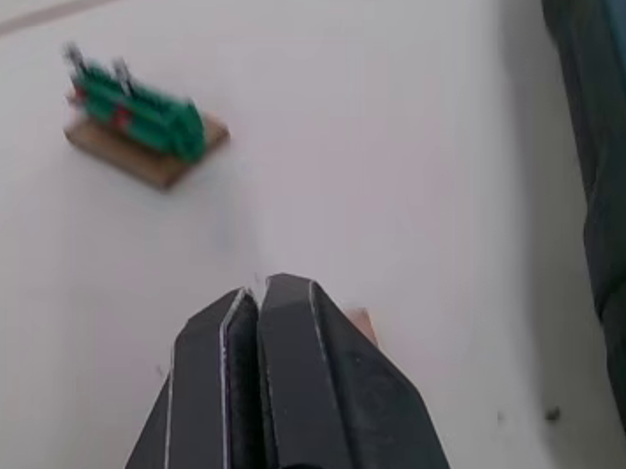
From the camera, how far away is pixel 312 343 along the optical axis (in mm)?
72

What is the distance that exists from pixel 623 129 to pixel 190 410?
0.302 ft

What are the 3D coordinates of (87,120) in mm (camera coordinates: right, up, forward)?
(-56, 29, 167)

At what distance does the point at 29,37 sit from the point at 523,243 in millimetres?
147

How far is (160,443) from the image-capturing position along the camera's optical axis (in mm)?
69

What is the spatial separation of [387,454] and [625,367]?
0.194 ft

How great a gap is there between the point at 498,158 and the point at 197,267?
0.073 meters

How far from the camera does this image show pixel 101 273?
14.2 centimetres

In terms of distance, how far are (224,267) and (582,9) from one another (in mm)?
90

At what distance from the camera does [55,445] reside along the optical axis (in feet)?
0.384

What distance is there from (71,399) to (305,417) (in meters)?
0.075

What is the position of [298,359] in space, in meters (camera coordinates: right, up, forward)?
(-0.002, -0.013, 0.071)

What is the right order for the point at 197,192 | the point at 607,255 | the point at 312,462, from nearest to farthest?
the point at 312,462 → the point at 607,255 → the point at 197,192

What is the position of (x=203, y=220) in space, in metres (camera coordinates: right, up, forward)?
(-0.025, 0.003, 0.153)

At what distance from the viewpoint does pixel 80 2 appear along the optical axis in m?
0.206

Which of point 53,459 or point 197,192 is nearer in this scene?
point 53,459

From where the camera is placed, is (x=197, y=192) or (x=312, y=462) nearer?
(x=312, y=462)

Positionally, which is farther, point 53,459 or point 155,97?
point 155,97

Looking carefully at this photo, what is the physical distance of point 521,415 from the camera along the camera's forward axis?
0.403ft

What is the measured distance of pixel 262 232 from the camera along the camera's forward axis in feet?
0.497

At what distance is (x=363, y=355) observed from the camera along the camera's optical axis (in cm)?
7.4

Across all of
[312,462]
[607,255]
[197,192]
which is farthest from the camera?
[197,192]

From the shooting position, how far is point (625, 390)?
0.105 metres
